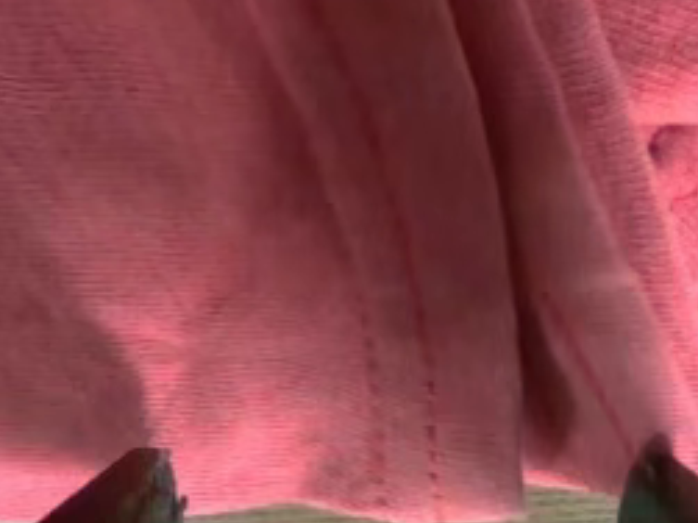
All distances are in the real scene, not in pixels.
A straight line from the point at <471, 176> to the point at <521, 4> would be 1.5 centimetres long.
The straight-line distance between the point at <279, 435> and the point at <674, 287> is 4.5 centimetres.
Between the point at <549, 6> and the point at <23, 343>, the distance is 6.4 centimetres.
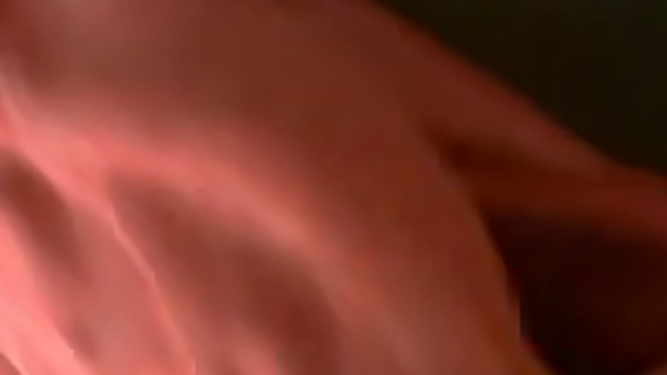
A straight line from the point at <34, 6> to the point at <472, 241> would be 8.8 centimetres long.
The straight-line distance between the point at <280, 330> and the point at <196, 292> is 1.6 centimetres.
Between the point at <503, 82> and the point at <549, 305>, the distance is 4.4 centimetres.
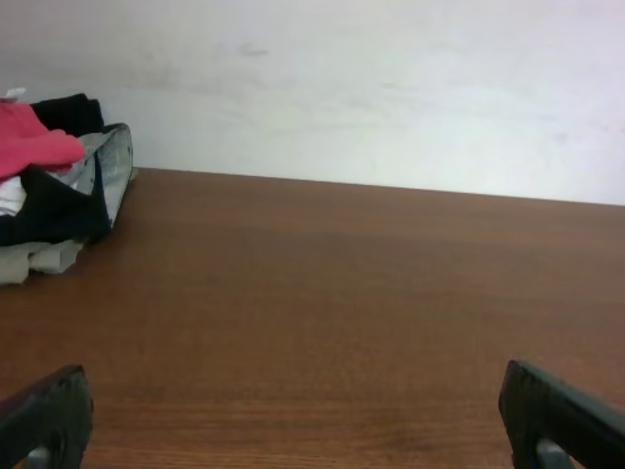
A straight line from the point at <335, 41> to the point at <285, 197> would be 20.9 centimetres long.
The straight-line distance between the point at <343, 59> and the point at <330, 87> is 3.9 centimetres.
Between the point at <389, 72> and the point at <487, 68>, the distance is 13.0 centimetres.
